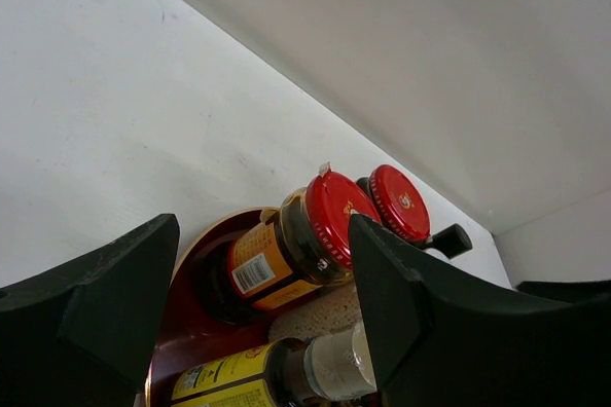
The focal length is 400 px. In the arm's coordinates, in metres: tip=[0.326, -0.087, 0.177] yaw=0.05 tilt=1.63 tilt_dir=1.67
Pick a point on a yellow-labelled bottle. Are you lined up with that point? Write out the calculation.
Yellow-labelled bottle: pixel (242, 389)
Going straight down, the gripper lands at: (86, 348)
Gap right in the image ≈ 0.055 m
Gap up in the image ≈ -0.031 m
Image right, in the arm's axes = (cos(yaw), sin(yaw)) = (cos(0.05), sin(0.05)) = (0.999, 0.050)
Image up, in the arm's axes = (-sin(yaw), cos(yaw)) = (-0.050, 0.999)
Move = gap right × image right + gap up × image up = 0.055 × (0.999, 0.050) + (-0.031) × (-0.050, 0.999) = (0.056, -0.028) m
Target = tip + move = (0.326, -0.087) + (0.056, -0.028) = (0.382, -0.115) m
Length of the move = √(0.056² + (-0.028)²) = 0.063 m
Lined up (within 0.02 m)? 0.063 ≥ 0.02, so no
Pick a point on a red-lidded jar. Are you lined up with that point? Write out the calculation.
Red-lidded jar: pixel (301, 239)
Going straight down, the gripper lands at: (86, 348)
Gap right in the image ≈ 0.065 m
Gap up in the image ≈ 0.045 m
Image right, in the arm's axes = (cos(yaw), sin(yaw)) = (cos(0.05), sin(0.05)) = (0.999, 0.050)
Image up, in the arm's axes = (-sin(yaw), cos(yaw)) = (-0.050, 0.999)
Move = gap right × image right + gap up × image up = 0.065 × (0.999, 0.050) + 0.045 × (-0.050, 0.999) = (0.063, 0.048) m
Target = tip + move = (0.326, -0.087) + (0.063, 0.048) = (0.389, -0.039) m
Length of the move = √(0.063² + 0.048²) = 0.079 m
Lined up (within 0.02 m)? 0.079 ≥ 0.02, so no
